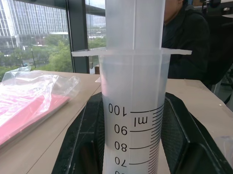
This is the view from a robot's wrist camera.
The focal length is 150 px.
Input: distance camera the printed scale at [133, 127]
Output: approximately 72 mm
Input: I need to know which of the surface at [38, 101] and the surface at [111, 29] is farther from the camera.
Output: the surface at [38, 101]
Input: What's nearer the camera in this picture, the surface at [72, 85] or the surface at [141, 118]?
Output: the surface at [141, 118]
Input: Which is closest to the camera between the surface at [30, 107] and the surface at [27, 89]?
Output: the surface at [30, 107]
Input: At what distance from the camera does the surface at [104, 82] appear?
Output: approximately 74 mm
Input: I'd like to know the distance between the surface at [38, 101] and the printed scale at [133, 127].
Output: approximately 315 mm
